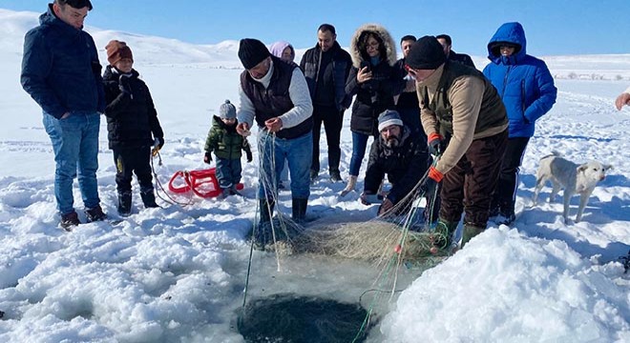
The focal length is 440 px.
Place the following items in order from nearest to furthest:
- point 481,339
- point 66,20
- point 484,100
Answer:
1. point 481,339
2. point 484,100
3. point 66,20

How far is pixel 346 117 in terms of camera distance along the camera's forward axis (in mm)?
14633

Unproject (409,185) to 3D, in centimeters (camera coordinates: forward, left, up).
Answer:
(452, -98, -14)

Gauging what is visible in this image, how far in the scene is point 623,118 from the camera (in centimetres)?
1395

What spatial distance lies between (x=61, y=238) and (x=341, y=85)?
347cm

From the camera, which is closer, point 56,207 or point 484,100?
point 484,100

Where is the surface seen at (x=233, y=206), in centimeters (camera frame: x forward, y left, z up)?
(503, 94, -40)

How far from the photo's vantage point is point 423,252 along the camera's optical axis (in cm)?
373

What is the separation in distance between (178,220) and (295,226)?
1294 millimetres

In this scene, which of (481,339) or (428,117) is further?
(428,117)

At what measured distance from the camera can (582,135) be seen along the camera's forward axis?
34.1 feet

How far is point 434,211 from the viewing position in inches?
175

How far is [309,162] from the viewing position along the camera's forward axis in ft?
14.1

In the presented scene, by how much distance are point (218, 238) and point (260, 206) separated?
543mm

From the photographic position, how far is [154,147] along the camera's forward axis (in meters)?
4.91

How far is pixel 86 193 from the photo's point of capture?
4.25 meters

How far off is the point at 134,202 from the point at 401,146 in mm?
3072

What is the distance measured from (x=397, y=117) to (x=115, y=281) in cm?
311

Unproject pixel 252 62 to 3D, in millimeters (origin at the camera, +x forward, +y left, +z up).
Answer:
(3557, 510, 891)

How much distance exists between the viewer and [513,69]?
410 centimetres

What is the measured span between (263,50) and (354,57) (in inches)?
67.0

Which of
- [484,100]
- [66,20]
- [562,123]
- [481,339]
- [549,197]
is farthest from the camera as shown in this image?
[562,123]
